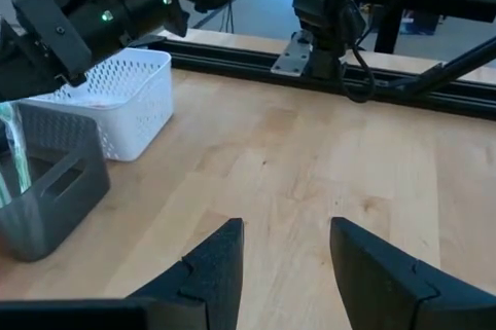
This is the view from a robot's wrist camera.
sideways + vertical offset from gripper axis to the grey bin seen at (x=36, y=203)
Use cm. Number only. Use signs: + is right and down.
(-19.7, 6.7)
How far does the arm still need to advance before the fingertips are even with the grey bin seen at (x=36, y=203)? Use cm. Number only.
16.0
